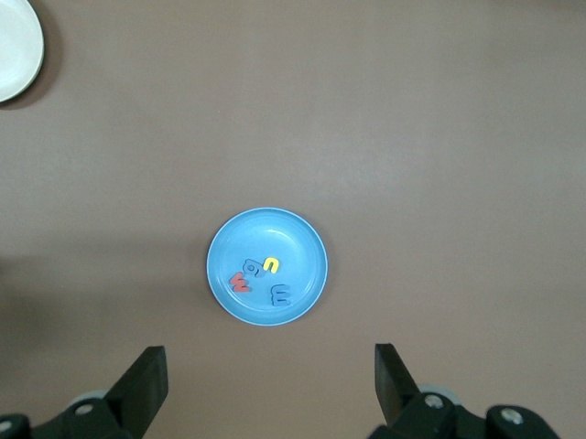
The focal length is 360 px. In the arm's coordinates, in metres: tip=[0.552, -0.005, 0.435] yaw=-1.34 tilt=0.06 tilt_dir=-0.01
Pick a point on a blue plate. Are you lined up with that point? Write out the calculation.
Blue plate: at (293, 243)
Where the gripper would land: (282, 241)
Error right in the image ≈ 0.019 m
Error up in the image ≈ -0.003 m
Image right, in the arm's axes = (cos(yaw), sin(yaw)) = (cos(-1.34), sin(-1.34)) = (0.229, -0.973)
Image up, in the arm's axes = (-sin(yaw), cos(yaw)) = (0.973, 0.229)
Move = error right × image right + error up × image up = 0.019 × (0.229, -0.973) + (-0.003) × (0.973, 0.229) = (0.001, -0.019) m
Goal = tip + move = (0.552, -0.005) + (0.001, -0.019) = (0.553, -0.024) m
Distance to move = √(0.001² + (-0.019)²) = 0.019 m
Lined up (within 0.02 m)? 0.019 < 0.02, so yes
